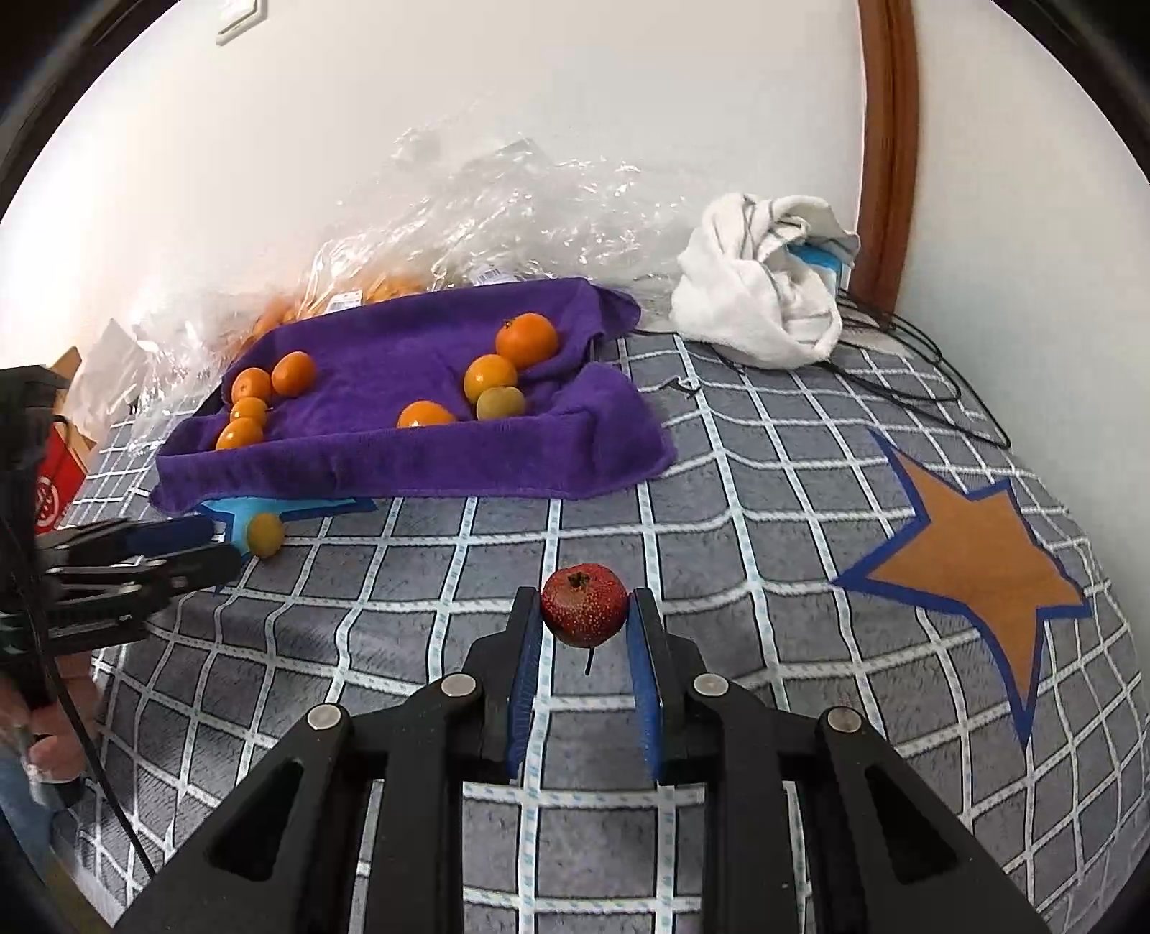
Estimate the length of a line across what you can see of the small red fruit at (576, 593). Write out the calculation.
True size ~ 2.3 cm
Opposite edges: (558, 569), (610, 637)
Size in pixels = sqrt((610 - 558)**2 + (637 - 569)**2) = 86 px
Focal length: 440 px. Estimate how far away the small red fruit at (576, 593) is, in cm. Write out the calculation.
Distance = focal length * true size / size in pixels = 440 * 2.3 / 86 = 11.8 cm
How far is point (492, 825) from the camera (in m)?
0.11
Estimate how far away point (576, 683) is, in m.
0.15
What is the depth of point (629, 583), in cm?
17.8
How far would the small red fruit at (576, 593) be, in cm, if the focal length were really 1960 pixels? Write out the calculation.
Distance = focal length * true size / size in pixels = 1960 * 2.3 / 86 = 52.4 cm
